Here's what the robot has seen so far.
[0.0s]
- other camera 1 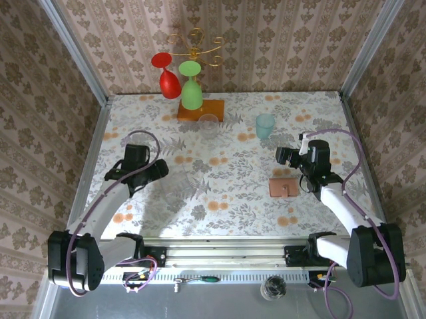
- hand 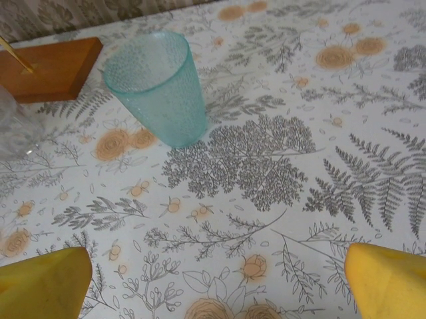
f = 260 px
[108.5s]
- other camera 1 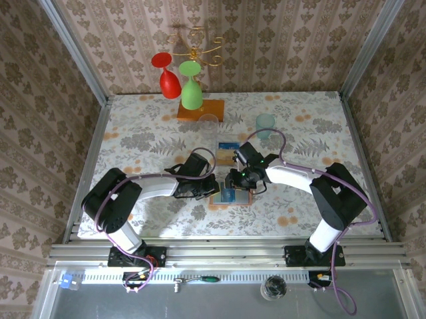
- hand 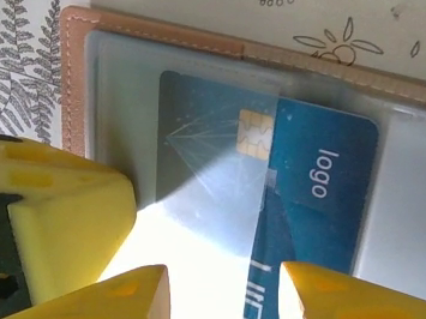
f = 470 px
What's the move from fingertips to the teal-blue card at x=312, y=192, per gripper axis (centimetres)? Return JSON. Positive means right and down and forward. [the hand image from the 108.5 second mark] {"right_cm": 2.0, "down_cm": -0.9, "forward_cm": 1.9}
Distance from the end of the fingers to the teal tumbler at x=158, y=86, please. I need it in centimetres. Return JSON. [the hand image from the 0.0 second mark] {"answer_cm": 14.3}
